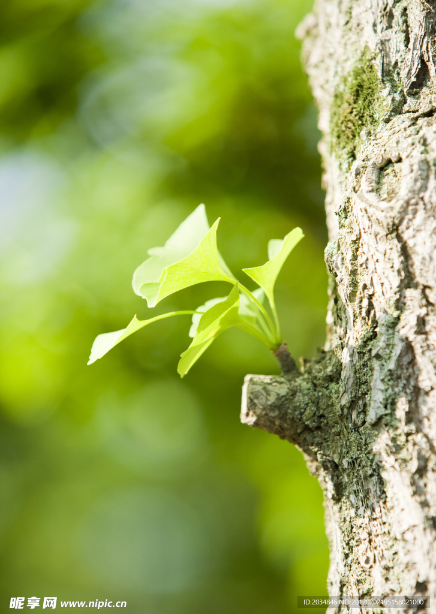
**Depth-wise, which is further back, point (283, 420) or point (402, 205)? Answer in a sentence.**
It would be point (283, 420).

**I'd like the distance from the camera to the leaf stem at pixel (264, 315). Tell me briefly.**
12.7 cm, roughly.

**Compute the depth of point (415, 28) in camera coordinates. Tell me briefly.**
Roughly 12.0 cm from the viewpoint.

